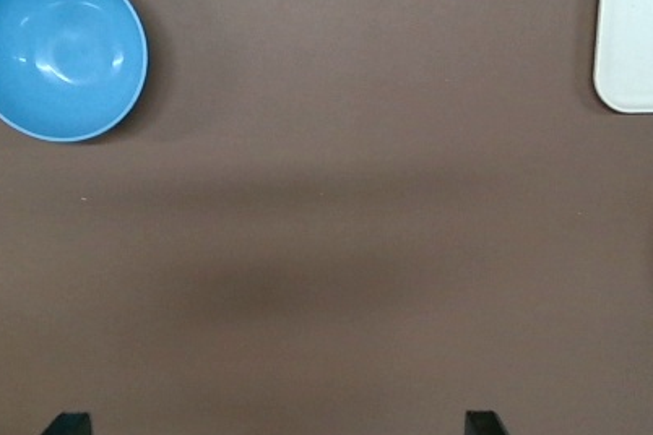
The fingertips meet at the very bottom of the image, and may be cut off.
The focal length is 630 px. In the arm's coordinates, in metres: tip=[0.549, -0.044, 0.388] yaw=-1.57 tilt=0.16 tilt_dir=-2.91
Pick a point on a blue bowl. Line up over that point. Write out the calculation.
Blue bowl: at (57, 54)
Going straight down, the gripper lands at: (291, 152)
Offset right in the image ~ -0.186 m
Offset up in the image ~ 0.088 m
Image right, in the arm's axes = (cos(yaw), sin(yaw)) = (cos(-1.57), sin(-1.57)) = (0.001, -1.000)
Image up, in the arm's axes = (-sin(yaw), cos(yaw)) = (1.000, 0.001)
Move = offset right * image right + offset up * image up = -0.186 * (0.001, -1.000) + 0.088 * (1.000, 0.001) = (0.088, 0.186) m
New position = tip + move = (0.549, -0.044) + (0.088, 0.186) = (0.637, 0.142) m
Length of the move = sqrt(0.088**2 + 0.186**2) = 0.206 m
Already lined up (within 0.02 m)? 0.206 >= 0.02, so no
